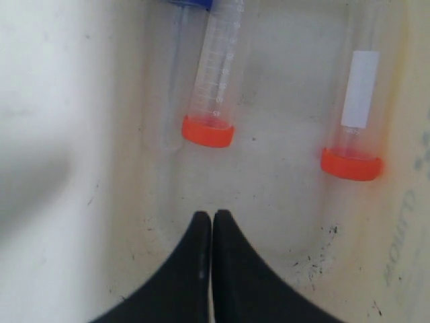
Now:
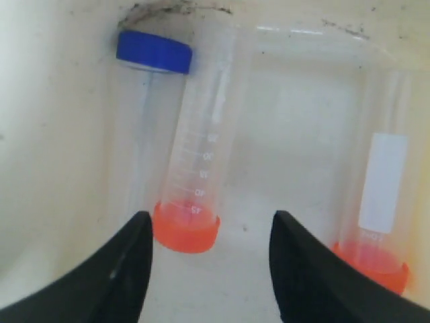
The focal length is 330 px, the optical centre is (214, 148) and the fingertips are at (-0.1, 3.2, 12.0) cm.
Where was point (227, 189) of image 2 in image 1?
[240, 105]
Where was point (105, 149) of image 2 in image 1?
[145, 70]
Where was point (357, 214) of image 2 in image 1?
[341, 116]
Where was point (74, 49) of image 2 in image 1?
out of view
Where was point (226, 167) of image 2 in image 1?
[240, 87]
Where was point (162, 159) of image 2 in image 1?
[189, 79]
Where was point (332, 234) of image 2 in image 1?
[323, 138]
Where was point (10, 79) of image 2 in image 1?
out of view
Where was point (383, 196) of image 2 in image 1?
[361, 99]
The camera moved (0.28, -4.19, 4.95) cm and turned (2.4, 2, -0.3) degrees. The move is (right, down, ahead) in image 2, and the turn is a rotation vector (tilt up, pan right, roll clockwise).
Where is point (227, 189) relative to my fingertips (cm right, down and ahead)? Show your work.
In image 1: (240, 105)
Lens distortion: small
With the camera's turn undone = (240, 105) rotated by (-2.4, -2, 0.3) degrees = (229, 119)
Parallax in y = 119 - 189 = -70 px
Pixels from centre = 119 - 148 = -29 px
Depth = (focal length × move down - pixels from centre × move ahead) / parallax = (330 × (-4.19) - (-29) × 4.95) / (-70) = (-1382.7 - (-143.55)) / (-70) = -1239.15 / (-70) = 17.7 cm
Right of the camera = (x - centre x) × depth / focal length = (227 - 214) × 17.7 / 330 = 0.7 cm
Down from the camera = (y - centre y) × depth / focal length = (189 - 148) × 17.7 / 330 = 2.2 cm
Offset = (right, down, depth) - fingertips = (0.7, 2.2, 17.7) - (-0.1, 3.2, 12.0) = (0.8, -1.0, 5.7) cm
Between the fingers? no
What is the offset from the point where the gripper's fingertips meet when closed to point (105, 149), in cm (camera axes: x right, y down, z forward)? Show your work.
In image 1: (145, 70)
Lens distortion: small
With the camera's turn undone = (145, 70) rotated by (-2.4, -2, 0.3) degrees = (134, 84)
Parallax in y = 84 - 149 = -65 px
Pixels from centre = 84 - 148 = -64 px
Depth = (focal length × move down - pixels from centre × move ahead) / parallax = (330 × (-4.19) - (-64) × 4.95) / (-65) = (-1382.7 - (-316.8)) / (-65) = -1065.9 / (-65) = 16.4 cm
Right of the camera = (x - centre x) × depth / focal length = (105 - 214) × 16.4 / 330 = -5.4 cm
Down from the camera = (y - centre y) × depth / focal length = (149 - 148) × 16.4 / 330 = 0.0 cm
Offset = (right, down, depth) - fingertips = (-5.4, 0.0, 16.4) - (-0.1, 3.2, 12.0) = (-5.3, -3.2, 4.4) cm
Between the fingers? no
